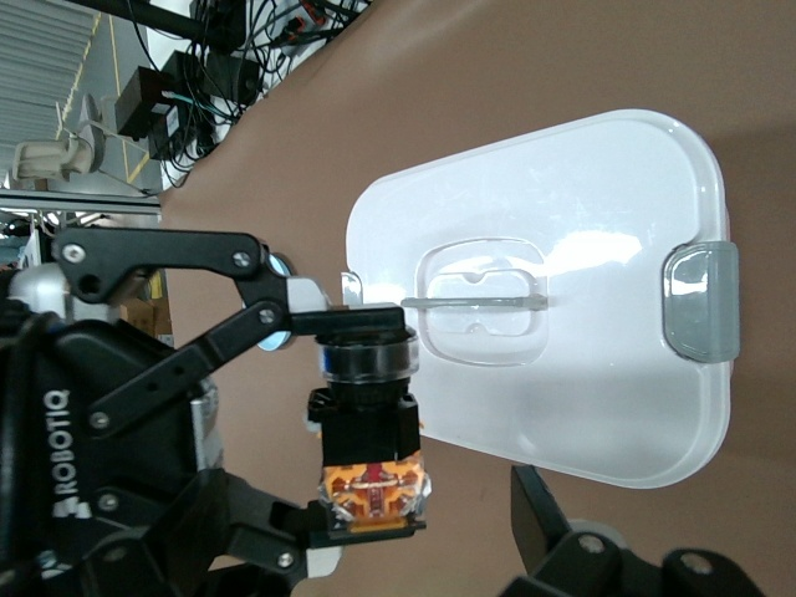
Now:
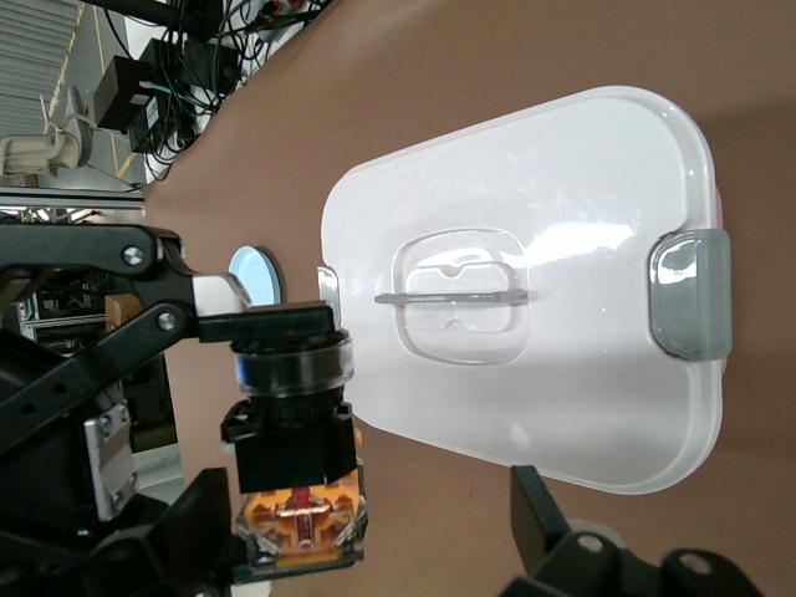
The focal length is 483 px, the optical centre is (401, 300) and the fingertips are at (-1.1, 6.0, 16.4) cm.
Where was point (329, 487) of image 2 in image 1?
[398, 463]
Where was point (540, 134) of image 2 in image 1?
[562, 152]
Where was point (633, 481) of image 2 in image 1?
[641, 476]
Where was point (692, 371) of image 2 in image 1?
[702, 372]
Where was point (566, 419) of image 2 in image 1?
[580, 417]
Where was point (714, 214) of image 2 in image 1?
[724, 228]
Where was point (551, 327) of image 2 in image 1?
[569, 331]
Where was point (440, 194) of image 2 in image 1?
[465, 205]
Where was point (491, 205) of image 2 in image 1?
[514, 217]
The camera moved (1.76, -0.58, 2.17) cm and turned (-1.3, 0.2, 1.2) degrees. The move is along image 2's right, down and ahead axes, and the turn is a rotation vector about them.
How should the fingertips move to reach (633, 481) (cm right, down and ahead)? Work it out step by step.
Same point in image 1: (641, 476)
Lens distortion: small
With the camera's turn undone = (641, 476) rotated by (1.3, -0.2, -1.2) degrees = (641, 458)
Parallax in y = 458 - 481 = -23 px
Pixels from centre = 458 - 300 = 158 px
Depth = (focal length * move down - pixels from centre * move ahead) / parallax = (483 * (-0.58) - 158 * 2.17) / (-23) = (-280.14 - 342.86) / (-23) = -623 / (-23) = 27.1 cm
Right of the camera ≈ 13.2 cm
Down from the camera ≈ 10.3 cm
From the fingertips = (right, down, depth) - fingertips = (13.2, 10.3, 27.1) - (-1.1, 6.0, 16.4) = (14.3, 4.3, 10.7) cm
Between the fingers? no
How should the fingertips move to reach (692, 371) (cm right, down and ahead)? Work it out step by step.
Same point in image 1: (702, 372)
Lens distortion: small
With the camera's turn undone = (702, 372) rotated by (1.3, -0.2, -1.2) degrees = (700, 354)
Parallax in y = 354 - 371 = -17 px
Pixels from centre = 354 - 300 = 54 px
Depth = (focal length * move down - pixels from centre * move ahead) / parallax = (483 * (-0.58) - 54 * 2.17) / (-17) = (-280.14 - 117.18) / (-17) = -397.32 / (-17) = 23.4 cm
Right of the camera ≈ 14.3 cm
Down from the camera ≈ 3.5 cm
From the fingertips = (right, down, depth) - fingertips = (14.3, 3.5, 23.4) - (-1.1, 6.0, 16.4) = (15.4, -2.5, 7.0) cm
Between the fingers? no
